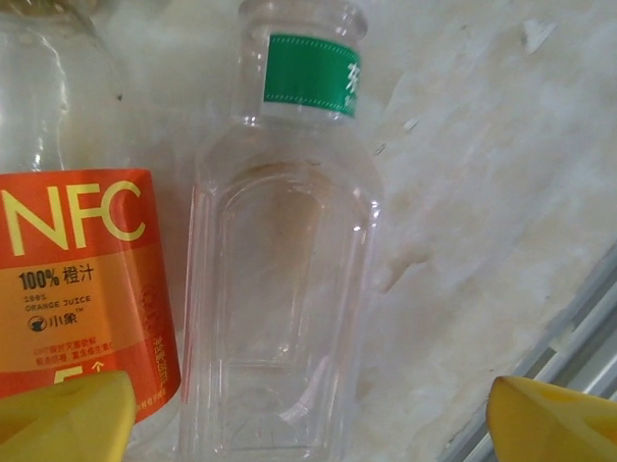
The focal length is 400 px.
pre-approach TCP alignment for the orange NFC bottle at pixel column 81, row 286: Left: 6.2 centimeters, up: 1.6 centimeters.
the orange NFC bottle at pixel column 81, row 286 approach depth from the fingertips: 2.2 centimeters.
